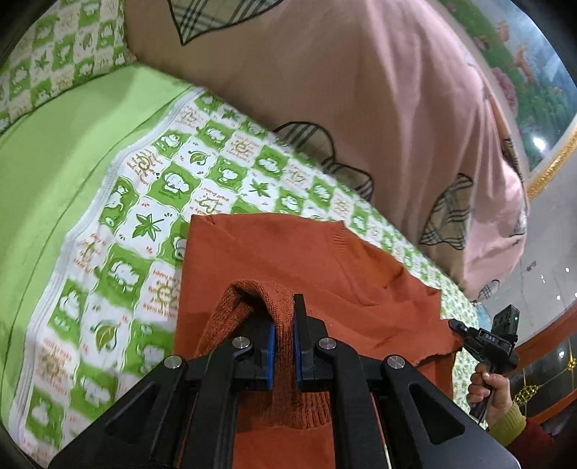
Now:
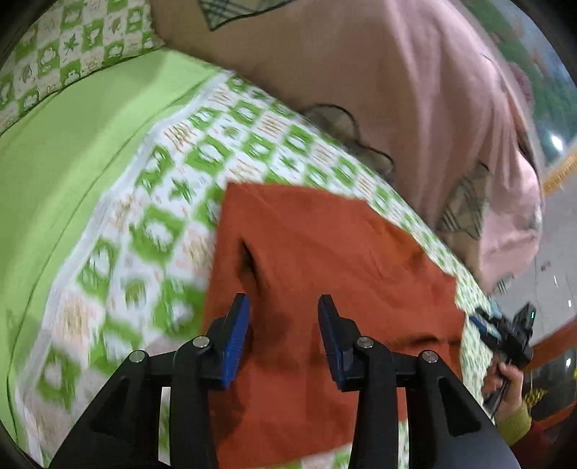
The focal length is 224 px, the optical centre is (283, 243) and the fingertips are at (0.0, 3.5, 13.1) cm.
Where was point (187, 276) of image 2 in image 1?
[154, 317]
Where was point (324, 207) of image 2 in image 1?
[296, 232]
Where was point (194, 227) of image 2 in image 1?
[159, 265]
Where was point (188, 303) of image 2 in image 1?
[157, 344]
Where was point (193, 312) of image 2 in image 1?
[162, 353]
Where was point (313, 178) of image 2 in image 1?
[285, 202]
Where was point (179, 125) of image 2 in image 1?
[142, 153]
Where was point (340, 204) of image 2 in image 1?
[313, 228]
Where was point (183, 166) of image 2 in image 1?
[147, 199]
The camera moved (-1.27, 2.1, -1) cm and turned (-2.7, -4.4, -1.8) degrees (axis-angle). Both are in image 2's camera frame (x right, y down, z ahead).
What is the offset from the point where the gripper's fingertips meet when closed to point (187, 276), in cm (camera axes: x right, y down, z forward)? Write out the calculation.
Match in image 1: (154, 317)
Lens distortion: too large to triangulate
Depth: about 16.5 cm
Right of the camera: about -7.7 cm
Down from the camera: about 2.7 cm
From the fingertips = (right, down, depth) - fingertips = (-7.7, 2.7, 16.5) - (0.0, 3.5, 13.1) = (-7.7, -0.8, 3.4) cm
Between the fingers? no
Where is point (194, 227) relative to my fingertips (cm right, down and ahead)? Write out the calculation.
Match in image 1: (159, 265)
Lens distortion: too large to triangulate
Depth: about 18.0 cm
Right of the camera: about -7.6 cm
Down from the camera: about -1.4 cm
From the fingertips = (right, down, depth) - fingertips = (-7.6, -1.4, 18.0) - (0.0, 3.5, 13.1) = (-7.6, -4.9, 4.9) cm
Between the fingers? no
